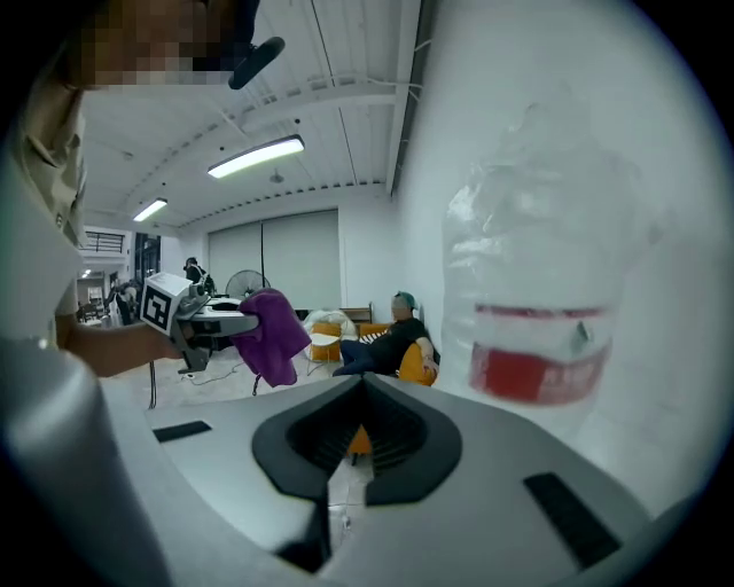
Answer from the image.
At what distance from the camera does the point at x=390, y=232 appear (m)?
2.93
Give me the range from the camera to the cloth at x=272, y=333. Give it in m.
0.26
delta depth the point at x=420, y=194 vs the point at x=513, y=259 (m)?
1.34
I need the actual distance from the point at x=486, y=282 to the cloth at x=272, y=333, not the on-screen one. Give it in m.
0.31
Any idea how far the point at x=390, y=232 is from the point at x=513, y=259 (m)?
2.98
